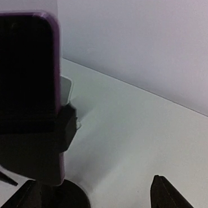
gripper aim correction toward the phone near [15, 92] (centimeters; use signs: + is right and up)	[-5.5, +3.0]
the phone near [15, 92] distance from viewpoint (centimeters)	12.9
